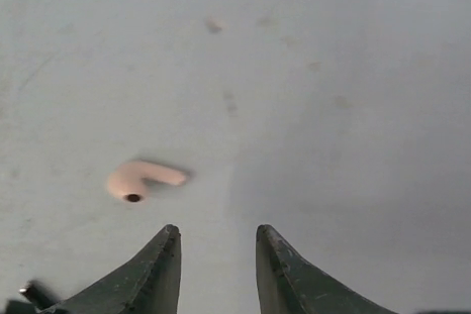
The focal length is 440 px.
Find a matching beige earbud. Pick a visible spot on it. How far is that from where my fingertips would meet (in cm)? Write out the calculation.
Where the fingertips would meet: at (215, 233), depth ~ 14.9 cm
Matching beige earbud: at (137, 171), depth ~ 18.2 cm
Forward = object depth - fingertip depth = 18.2 - 14.9 = 3.3 cm
Right of the fingertips ~ -3.3 cm
Down from the fingertips ~ -2.2 cm
Straight-line distance = sqrt(forward**2 + right**2 + down**2) = sqrt(3.3**2 + (-3.3)**2 + (-2.2)**2) = 5.2 cm
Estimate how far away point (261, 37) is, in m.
0.173
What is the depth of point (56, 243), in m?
0.187
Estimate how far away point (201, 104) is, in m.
0.178
